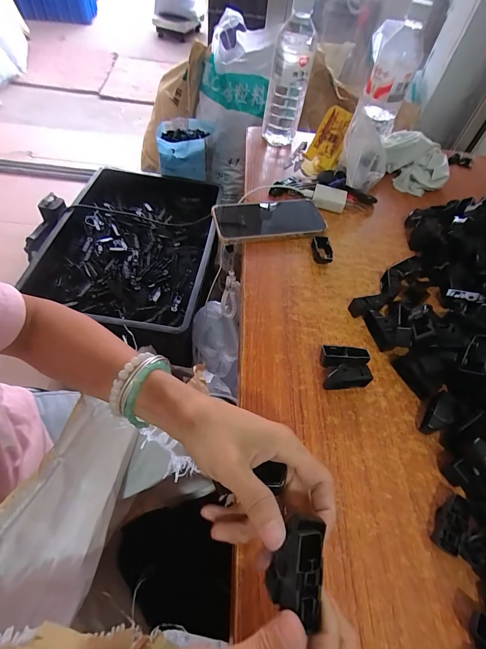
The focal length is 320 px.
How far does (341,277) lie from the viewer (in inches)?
17.79

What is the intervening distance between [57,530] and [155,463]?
0.541ft

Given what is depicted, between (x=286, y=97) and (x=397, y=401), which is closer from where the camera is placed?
(x=397, y=401)

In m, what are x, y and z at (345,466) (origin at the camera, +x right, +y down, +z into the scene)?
(0.096, 0.134, 0.304)

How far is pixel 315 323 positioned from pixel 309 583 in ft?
0.890

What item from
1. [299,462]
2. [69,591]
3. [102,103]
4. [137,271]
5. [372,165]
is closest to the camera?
[299,462]

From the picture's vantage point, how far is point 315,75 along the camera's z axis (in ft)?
3.455

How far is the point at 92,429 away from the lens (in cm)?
33.4

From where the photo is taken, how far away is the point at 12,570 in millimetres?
262

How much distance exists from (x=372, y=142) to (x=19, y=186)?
4.971ft

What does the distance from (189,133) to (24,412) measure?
3.165ft

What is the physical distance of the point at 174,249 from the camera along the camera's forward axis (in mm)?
922

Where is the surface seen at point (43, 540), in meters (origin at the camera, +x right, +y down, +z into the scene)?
(-0.179, 0.193, 0.283)

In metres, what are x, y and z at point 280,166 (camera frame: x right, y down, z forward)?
(0.073, -0.306, 0.624)

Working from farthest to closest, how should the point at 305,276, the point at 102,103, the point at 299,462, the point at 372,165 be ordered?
the point at 102,103, the point at 372,165, the point at 305,276, the point at 299,462

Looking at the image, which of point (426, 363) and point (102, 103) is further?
point (102, 103)

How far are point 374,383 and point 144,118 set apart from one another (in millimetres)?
2158

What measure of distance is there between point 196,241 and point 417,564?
865 millimetres

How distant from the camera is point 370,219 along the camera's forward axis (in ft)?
1.788

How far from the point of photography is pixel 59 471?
0.302 metres

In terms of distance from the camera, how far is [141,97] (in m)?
2.098

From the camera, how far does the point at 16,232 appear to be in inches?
52.70

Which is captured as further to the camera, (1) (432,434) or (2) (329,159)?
(2) (329,159)
